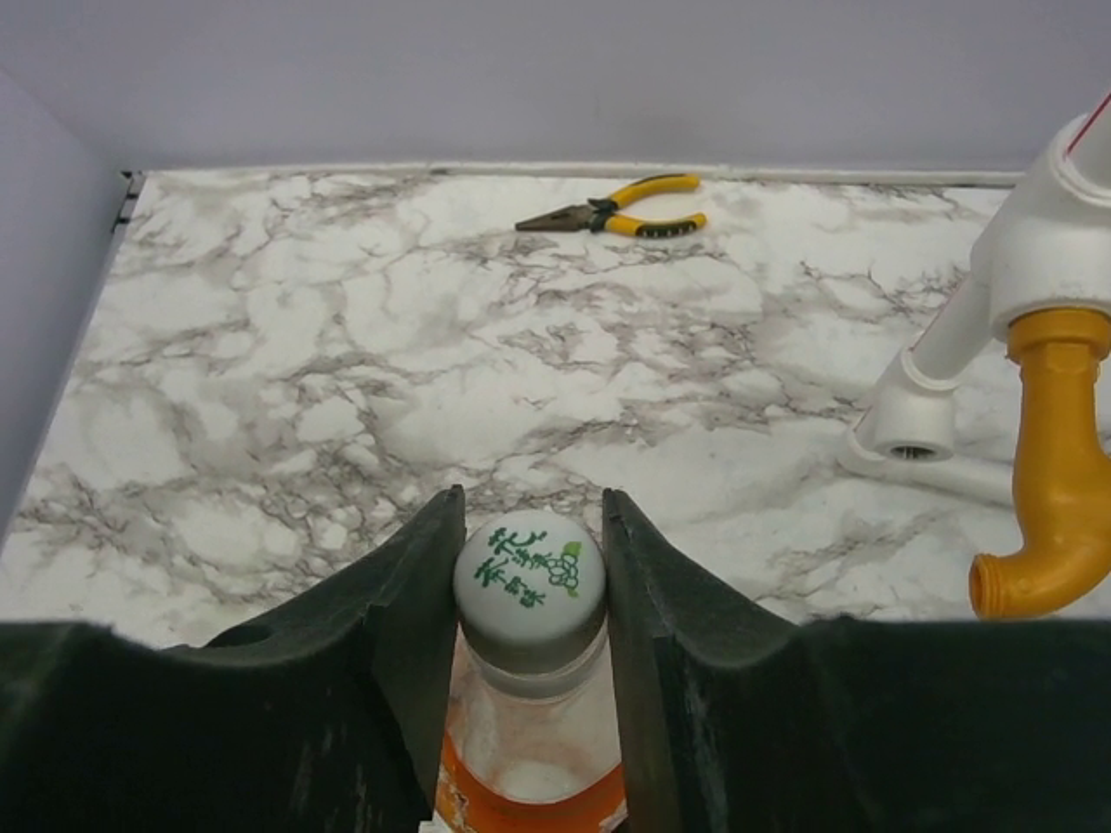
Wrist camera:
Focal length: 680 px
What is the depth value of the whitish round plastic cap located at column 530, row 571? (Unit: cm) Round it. 13 centimeters
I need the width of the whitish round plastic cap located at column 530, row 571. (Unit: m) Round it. 0.03 meters
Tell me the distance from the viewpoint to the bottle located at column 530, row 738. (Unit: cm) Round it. 14 centimeters
